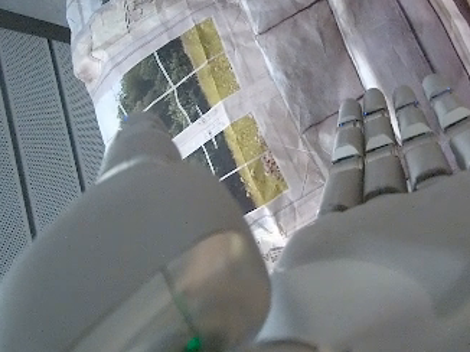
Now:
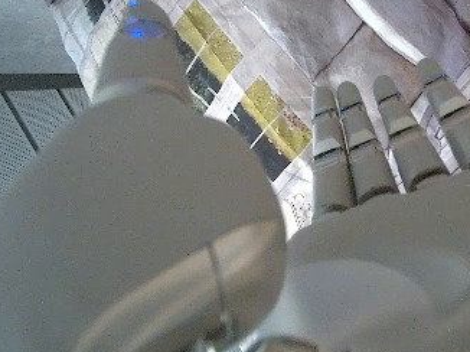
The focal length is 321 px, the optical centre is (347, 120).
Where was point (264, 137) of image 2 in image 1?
[237, 174]
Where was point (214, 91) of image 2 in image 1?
[200, 111]
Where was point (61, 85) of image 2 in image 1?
[52, 36]
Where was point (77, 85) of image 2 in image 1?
[66, 41]
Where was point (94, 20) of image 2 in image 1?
[104, 0]
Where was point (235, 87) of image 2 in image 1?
[223, 115]
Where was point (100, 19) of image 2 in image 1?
[110, 1]
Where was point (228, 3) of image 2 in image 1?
[241, 32]
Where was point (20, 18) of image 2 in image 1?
out of view
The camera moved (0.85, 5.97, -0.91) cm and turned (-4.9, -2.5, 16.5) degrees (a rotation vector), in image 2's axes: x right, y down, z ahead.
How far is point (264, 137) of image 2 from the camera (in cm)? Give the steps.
In image 1: (237, 174)
Lens distortion: small, but non-square pixels can throw off triangulation
Estimated depth: about 59.8 cm
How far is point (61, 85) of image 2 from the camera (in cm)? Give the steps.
In image 1: (52, 36)
Lens distortion: small, but non-square pixels can throw off triangulation
Estimated depth: about 146.1 cm
